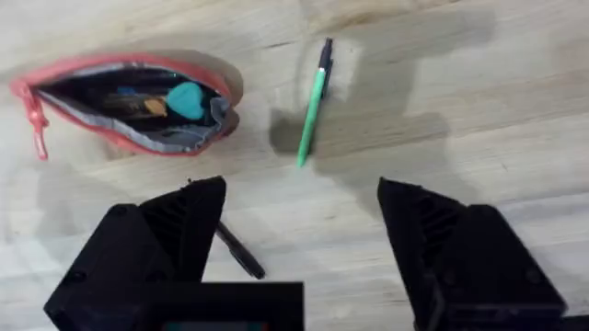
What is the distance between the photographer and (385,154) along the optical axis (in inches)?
15.16

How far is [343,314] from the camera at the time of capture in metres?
0.446

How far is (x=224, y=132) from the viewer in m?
0.383

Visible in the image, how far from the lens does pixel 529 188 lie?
373 mm

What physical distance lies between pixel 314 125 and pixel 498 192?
0.220m

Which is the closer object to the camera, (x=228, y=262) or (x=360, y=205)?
(x=360, y=205)

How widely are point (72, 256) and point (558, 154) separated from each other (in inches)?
24.82

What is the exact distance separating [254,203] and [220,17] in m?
0.221

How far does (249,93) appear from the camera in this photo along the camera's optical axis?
389 millimetres

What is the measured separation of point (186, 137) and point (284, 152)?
11.5 cm

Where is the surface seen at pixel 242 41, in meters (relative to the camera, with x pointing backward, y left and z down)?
(-0.376, 0.062, -0.133)

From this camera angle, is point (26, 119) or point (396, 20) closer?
point (396, 20)

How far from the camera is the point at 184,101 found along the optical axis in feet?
1.203

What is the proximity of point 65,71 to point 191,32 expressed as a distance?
0.133 meters

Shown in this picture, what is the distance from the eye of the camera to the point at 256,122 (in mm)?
397

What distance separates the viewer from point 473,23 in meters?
0.340

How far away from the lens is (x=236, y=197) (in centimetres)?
42.4

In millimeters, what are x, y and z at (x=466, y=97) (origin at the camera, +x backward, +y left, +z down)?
(-358, -178, -67)

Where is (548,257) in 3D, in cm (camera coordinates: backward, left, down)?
(-38.9, -29.0, 11.3)

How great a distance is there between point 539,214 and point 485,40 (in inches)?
8.01

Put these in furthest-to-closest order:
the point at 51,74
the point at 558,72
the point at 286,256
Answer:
the point at 286,256 > the point at 558,72 > the point at 51,74

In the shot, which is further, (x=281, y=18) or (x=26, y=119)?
(x=26, y=119)

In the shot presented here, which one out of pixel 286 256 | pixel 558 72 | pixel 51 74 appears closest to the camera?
pixel 51 74
